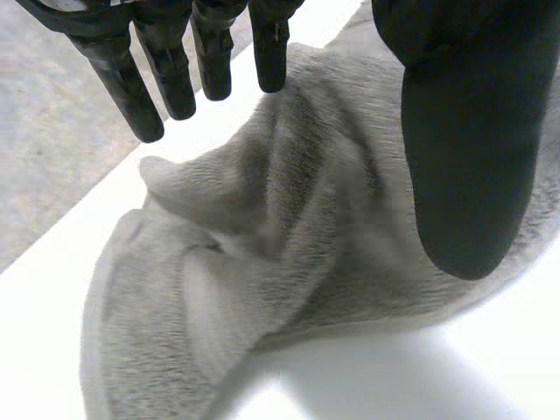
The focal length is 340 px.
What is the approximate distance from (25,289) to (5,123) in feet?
0.875

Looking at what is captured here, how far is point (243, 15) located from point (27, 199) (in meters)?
0.537

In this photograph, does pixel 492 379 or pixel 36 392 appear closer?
pixel 492 379

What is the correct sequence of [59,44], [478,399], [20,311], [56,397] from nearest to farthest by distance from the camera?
1. [478,399]
2. [56,397]
3. [20,311]
4. [59,44]

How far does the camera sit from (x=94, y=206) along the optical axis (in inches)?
21.57

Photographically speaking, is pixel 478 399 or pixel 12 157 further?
pixel 12 157

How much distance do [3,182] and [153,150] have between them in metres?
0.243

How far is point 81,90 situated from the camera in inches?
22.82

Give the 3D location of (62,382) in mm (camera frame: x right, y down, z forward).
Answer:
(-183, 143, 286)

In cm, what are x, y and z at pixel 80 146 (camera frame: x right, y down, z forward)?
(-35.2, -11.7, 60.0)

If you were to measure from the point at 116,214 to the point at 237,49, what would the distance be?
444 millimetres

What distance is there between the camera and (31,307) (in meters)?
0.417

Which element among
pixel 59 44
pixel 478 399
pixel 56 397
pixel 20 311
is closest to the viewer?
pixel 478 399

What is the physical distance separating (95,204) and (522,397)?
58.1cm

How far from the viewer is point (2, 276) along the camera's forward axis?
1.861 ft

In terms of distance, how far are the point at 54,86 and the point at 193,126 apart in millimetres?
241

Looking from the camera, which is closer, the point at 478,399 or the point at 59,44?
the point at 478,399

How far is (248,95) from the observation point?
50.9cm

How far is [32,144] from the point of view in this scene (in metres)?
0.561

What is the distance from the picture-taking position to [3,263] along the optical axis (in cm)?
57.9

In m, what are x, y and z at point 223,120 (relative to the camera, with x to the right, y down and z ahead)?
(-0.082, -0.133, 0.494)

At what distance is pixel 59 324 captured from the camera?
1.148 feet

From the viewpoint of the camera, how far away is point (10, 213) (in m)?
0.569
